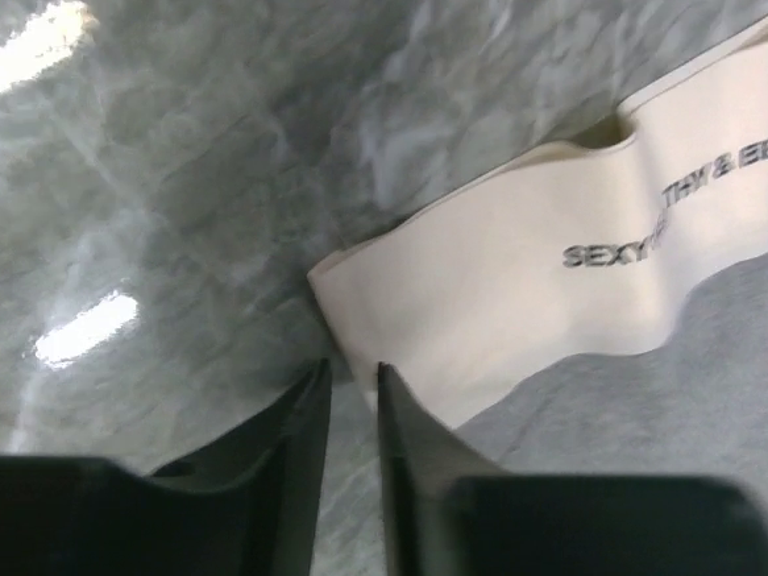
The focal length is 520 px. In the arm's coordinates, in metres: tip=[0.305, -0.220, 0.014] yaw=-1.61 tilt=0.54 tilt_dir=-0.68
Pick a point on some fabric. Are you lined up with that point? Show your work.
Fabric: pixel (576, 249)
Spot straight below the gripper: (345, 364)
Offset right in the image ≈ 0.075 m
Offset up in the image ≈ 0.029 m
Image right, in the arm's axes = (cos(yaw), sin(yaw)) = (cos(-1.61), sin(-1.61)) = (-0.039, -0.999)
Image up, in the arm's axes = (-sin(yaw), cos(yaw)) = (0.999, -0.039)
Move = offset right × image right + offset up × image up = 0.075 × (-0.039, -0.999) + 0.029 × (0.999, -0.039) = (0.026, -0.076) m
Target = tip + move = (0.305, -0.220) + (0.026, -0.076) = (0.331, -0.296) m
Distance to move = √(0.026² + (-0.076)²) = 0.080 m
Lined up (within 0.02 m)? 0.080 ≥ 0.02, so no
